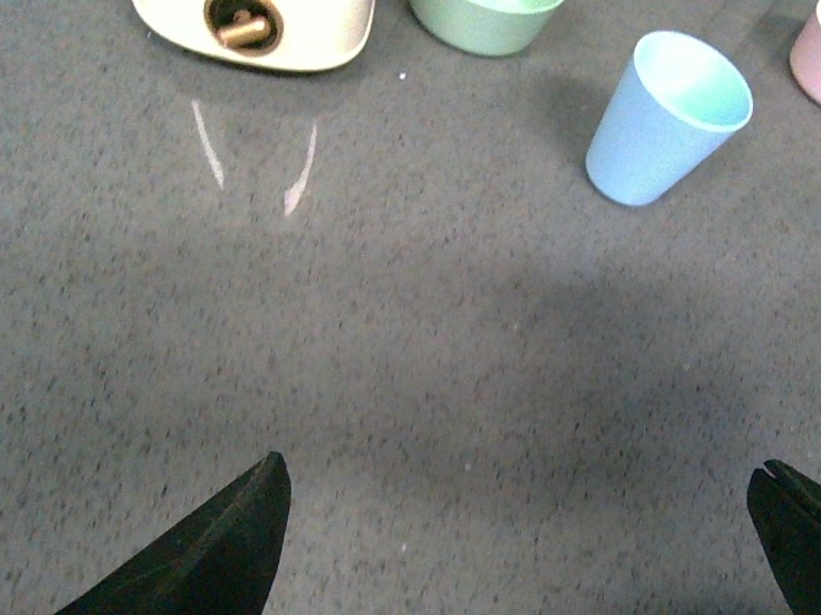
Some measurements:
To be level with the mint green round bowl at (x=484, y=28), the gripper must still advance 35.8 cm.
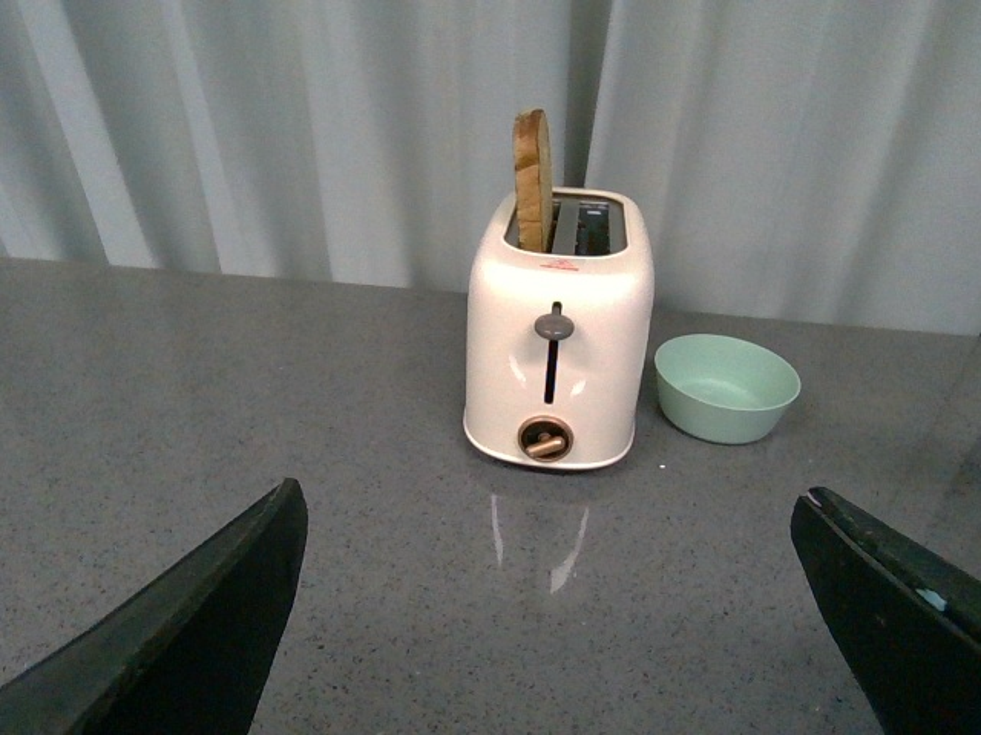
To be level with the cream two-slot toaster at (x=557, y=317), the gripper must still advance 25.8 cm.
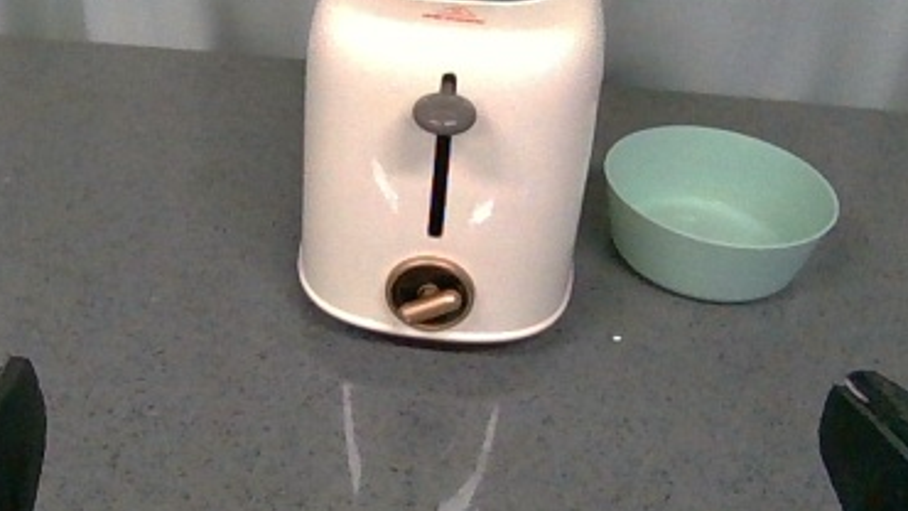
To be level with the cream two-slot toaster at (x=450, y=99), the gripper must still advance 26.0 cm.
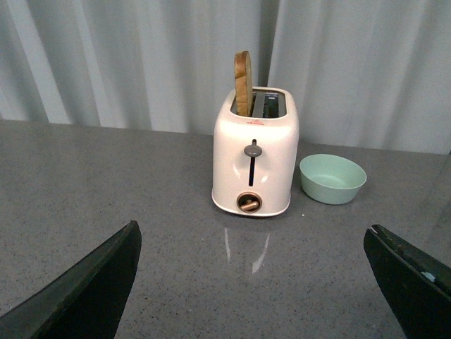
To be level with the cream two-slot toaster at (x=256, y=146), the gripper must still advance 26.0 cm.
